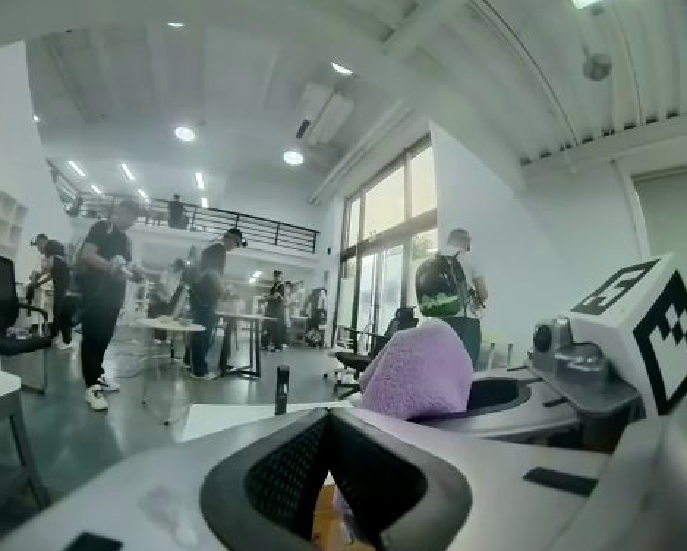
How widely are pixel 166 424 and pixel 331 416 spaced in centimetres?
166.3

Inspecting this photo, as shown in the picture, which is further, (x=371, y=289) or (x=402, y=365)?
(x=371, y=289)

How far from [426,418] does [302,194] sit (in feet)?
22.325

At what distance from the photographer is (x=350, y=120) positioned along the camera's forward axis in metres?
4.161

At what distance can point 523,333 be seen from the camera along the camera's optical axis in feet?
5.929

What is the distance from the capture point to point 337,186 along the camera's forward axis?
19.168ft

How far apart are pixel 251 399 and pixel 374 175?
5286mm

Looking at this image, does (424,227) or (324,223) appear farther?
(324,223)

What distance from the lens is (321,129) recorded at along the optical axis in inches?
171.68

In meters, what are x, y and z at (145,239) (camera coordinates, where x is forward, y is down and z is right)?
(4.115, -0.985, -4.657)

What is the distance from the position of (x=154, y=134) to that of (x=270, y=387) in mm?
5936

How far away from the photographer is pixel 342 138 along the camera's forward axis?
463.6cm

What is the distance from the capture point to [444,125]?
1.484 metres

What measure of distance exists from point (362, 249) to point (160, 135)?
5481 millimetres

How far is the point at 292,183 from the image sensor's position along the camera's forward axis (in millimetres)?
6094

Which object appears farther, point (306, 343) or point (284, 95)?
point (306, 343)

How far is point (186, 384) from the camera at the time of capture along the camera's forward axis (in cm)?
166.6

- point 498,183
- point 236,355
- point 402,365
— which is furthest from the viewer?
point 236,355

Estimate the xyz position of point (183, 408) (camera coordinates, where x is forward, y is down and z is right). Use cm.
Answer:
(123.2, 98.0, -119.1)

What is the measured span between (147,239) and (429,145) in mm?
6429

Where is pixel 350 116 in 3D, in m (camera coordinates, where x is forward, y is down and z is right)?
(4.055, -3.230, 0.198)

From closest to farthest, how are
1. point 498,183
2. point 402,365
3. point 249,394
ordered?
point 402,365, point 249,394, point 498,183

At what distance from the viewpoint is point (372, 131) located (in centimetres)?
407.9
